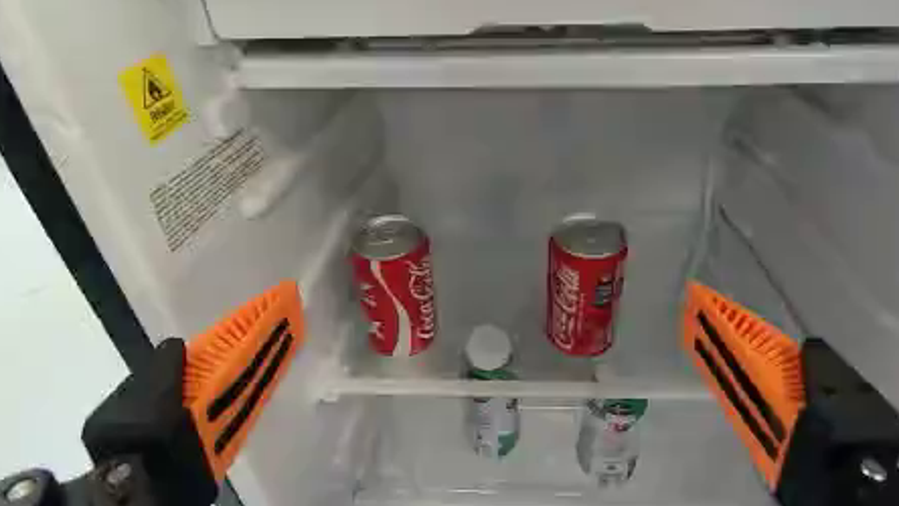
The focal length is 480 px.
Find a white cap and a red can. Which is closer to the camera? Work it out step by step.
White cap: pixel (488, 349), depth ≈ 43.5 cm
Red can: pixel (389, 247), depth ≈ 34.6 cm
Compare the depths: 34.6 < 43.5
Closer to the camera: red can
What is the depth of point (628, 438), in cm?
43.5
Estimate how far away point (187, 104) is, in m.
0.229
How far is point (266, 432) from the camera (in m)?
0.300
